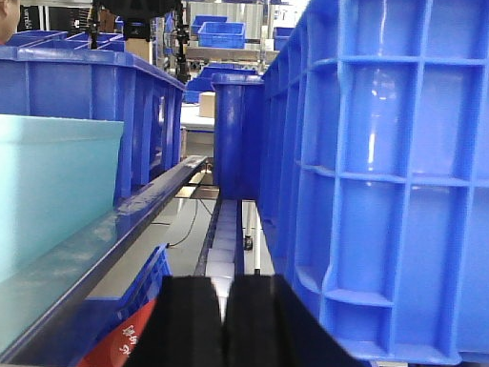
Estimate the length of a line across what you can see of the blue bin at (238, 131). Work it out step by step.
True size ≈ 16.9 cm
Edges: (238, 74), (238, 198)
Size in the image = 198 − 74 = 124 px
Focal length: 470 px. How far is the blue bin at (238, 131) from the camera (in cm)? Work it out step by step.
Distance from the camera = focal length × true size / size in the image = 470 × 16.9 / 124 = 64.1 cm
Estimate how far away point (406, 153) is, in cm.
21.5
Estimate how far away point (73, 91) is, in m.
0.499
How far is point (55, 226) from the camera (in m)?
0.342
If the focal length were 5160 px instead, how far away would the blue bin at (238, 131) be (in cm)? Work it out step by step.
Distance from the camera = focal length × true size / size in the image = 5160 × 16.9 / 124 = 703.3 cm
